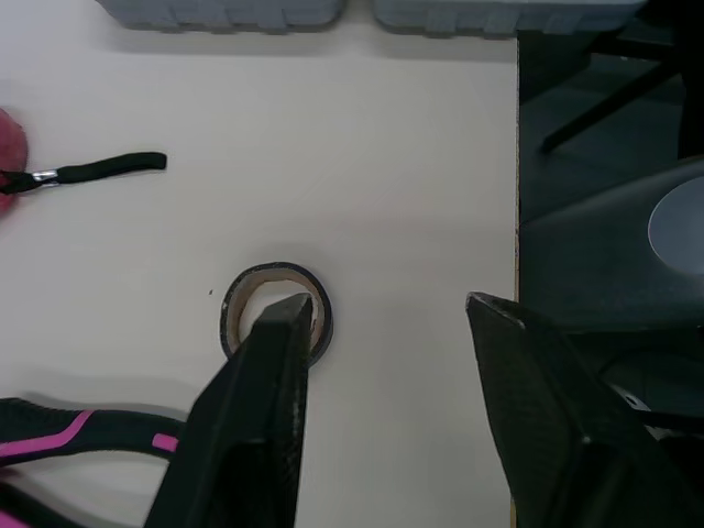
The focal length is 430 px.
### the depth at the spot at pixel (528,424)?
2.7in

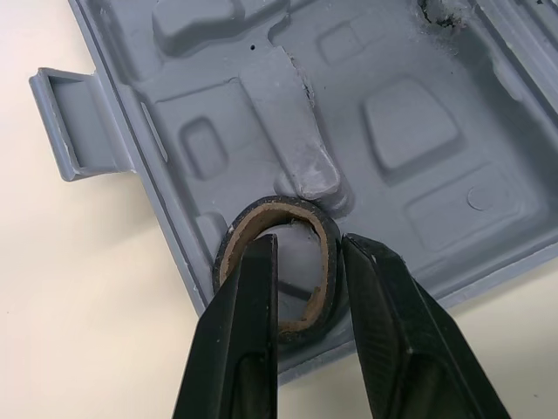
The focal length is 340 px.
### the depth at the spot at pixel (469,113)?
4.2in

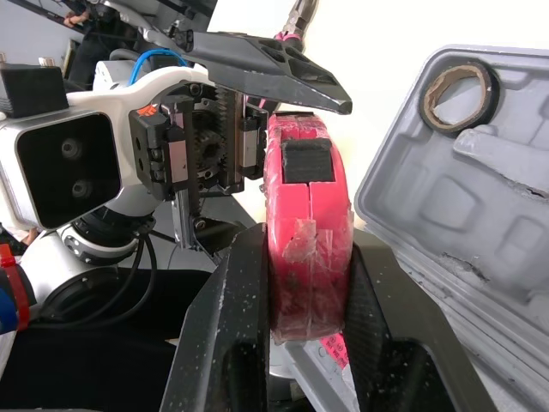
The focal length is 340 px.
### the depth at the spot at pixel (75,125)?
5.2in

